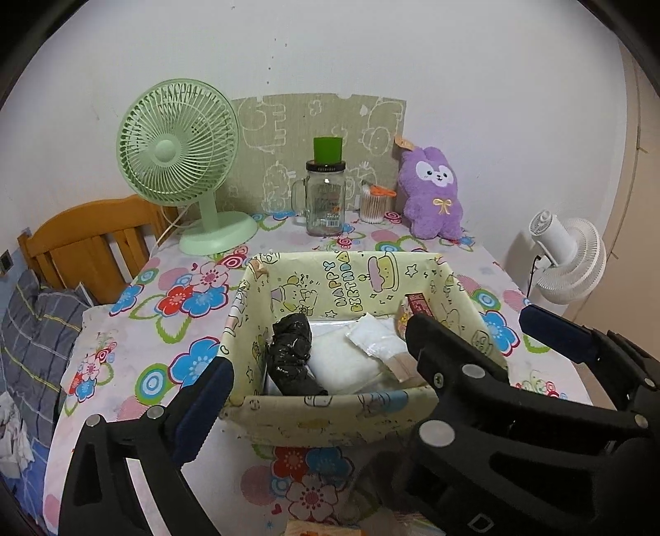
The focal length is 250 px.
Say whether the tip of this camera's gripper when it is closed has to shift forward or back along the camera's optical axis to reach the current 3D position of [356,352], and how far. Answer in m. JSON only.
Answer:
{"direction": "forward", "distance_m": 0.094}

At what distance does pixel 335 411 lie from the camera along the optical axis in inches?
4.87

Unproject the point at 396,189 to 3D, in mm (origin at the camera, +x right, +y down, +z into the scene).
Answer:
(152, -237, 565)

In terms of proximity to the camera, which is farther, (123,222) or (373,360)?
(123,222)

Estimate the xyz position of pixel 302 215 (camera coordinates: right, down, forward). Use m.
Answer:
(-0.067, -0.165, 0.558)

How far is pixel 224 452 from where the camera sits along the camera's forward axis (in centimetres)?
17.4

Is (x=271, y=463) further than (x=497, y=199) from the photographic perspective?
No

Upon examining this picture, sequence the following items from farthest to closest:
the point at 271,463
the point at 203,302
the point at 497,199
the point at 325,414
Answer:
the point at 497,199
the point at 203,302
the point at 271,463
the point at 325,414

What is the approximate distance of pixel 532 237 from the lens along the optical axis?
1.766 feet

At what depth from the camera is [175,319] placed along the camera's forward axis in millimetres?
296

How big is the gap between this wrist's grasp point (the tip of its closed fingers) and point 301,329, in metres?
0.094

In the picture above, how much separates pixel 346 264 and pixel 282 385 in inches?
4.98

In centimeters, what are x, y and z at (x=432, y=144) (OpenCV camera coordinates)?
(23.5, -34.0, 49.6)

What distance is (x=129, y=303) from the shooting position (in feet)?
1.035

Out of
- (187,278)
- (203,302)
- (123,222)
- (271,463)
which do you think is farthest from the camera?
(123,222)

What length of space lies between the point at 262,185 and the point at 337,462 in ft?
1.810

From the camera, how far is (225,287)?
35.3 cm

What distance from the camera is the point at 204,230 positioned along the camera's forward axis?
1.504ft

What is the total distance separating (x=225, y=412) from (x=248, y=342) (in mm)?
75

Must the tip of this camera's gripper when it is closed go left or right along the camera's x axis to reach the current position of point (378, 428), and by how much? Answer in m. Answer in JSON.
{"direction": "right", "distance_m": 0.032}

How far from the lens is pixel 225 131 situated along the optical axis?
289 millimetres

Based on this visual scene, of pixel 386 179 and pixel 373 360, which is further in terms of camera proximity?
pixel 386 179

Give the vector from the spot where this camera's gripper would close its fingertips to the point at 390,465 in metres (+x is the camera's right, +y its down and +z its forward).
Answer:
(0.041, 0.092, 0.017)

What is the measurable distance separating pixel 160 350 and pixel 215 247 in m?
0.232

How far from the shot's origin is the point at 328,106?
43.9 centimetres

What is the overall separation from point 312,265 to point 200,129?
258 millimetres

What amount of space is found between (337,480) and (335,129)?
0.587 m
